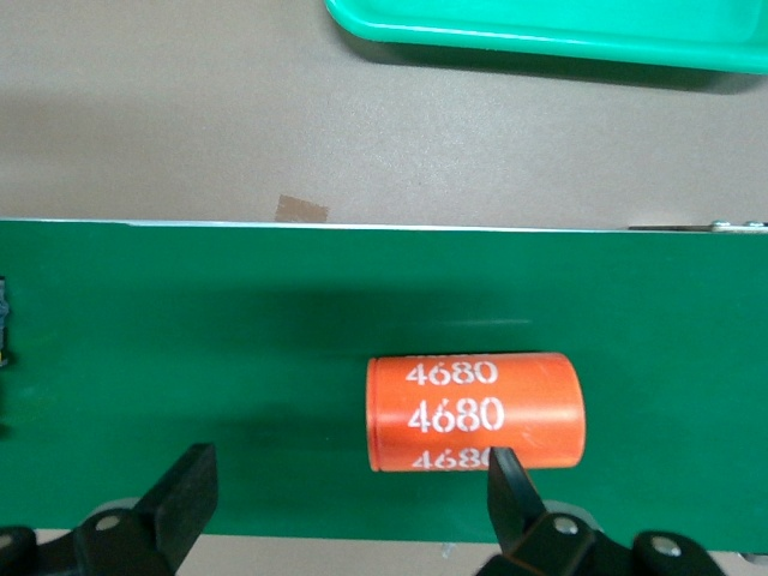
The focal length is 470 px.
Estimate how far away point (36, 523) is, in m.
0.223
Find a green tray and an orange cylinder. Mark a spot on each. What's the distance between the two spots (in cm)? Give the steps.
Green tray: pixel (711, 35), depth ≈ 24.9 cm
Orange cylinder: pixel (438, 411), depth ≈ 17.0 cm
Difference across the image ≈ 24.0 cm
Depth difference = 24.9 - 17.0 = 7.9 cm
Straight-line distance = √(difference across the image² + depth difference²) = √(24.0² + 7.9²) = 25.3 cm
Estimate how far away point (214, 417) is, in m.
0.213
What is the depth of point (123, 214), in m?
0.273
